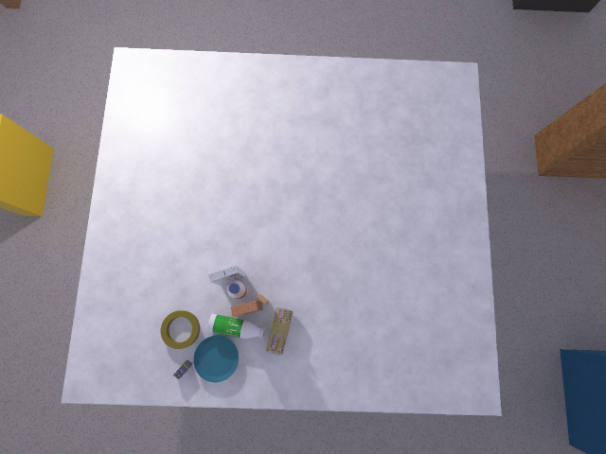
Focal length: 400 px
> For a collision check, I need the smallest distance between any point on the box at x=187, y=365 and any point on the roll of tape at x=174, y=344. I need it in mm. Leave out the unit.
36
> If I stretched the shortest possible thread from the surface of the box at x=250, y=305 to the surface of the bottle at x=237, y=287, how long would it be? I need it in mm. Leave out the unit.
25
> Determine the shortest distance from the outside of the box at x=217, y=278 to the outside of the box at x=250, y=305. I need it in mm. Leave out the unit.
82
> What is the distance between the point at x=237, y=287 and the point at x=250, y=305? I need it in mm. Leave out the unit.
92
